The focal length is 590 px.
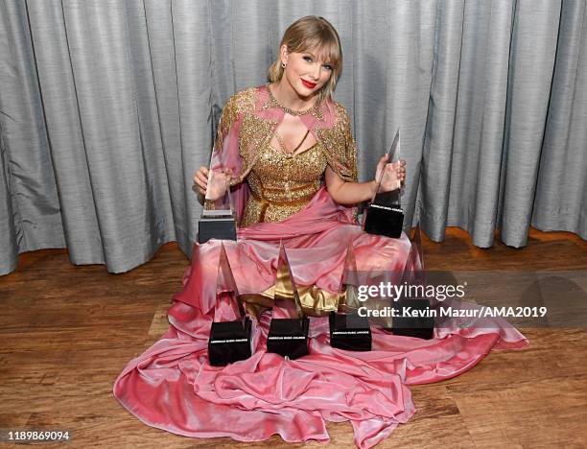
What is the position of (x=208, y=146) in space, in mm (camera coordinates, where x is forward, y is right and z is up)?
(2295, -329, 303)

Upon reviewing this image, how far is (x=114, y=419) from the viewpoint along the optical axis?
163cm

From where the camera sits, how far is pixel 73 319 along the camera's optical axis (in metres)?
2.11

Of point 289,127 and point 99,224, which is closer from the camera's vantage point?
point 289,127

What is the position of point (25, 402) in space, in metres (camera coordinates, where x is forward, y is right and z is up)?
(1.71, -0.77, -0.51)

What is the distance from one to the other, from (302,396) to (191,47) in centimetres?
128

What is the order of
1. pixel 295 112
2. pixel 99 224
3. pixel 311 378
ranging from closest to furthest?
1. pixel 311 378
2. pixel 295 112
3. pixel 99 224

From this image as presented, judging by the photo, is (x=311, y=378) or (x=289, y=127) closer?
(x=311, y=378)

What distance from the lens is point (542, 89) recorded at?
229 centimetres

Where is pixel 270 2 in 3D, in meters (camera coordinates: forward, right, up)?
(2.24, -0.09, 0.84)

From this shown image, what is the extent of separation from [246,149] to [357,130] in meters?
0.64

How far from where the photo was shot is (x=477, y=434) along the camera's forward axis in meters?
1.57

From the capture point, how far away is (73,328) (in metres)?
2.06

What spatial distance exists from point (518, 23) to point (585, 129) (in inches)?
21.7

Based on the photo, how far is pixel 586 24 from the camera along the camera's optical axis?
230 cm

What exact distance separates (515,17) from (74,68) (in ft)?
5.46

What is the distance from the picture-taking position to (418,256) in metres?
1.89

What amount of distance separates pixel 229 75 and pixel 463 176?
43.1 inches

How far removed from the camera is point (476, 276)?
235cm

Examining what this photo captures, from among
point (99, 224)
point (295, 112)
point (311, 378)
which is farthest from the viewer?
point (99, 224)

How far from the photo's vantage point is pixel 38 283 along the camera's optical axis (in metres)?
2.36

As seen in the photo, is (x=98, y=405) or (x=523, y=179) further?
(x=523, y=179)

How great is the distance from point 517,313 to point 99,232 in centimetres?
167
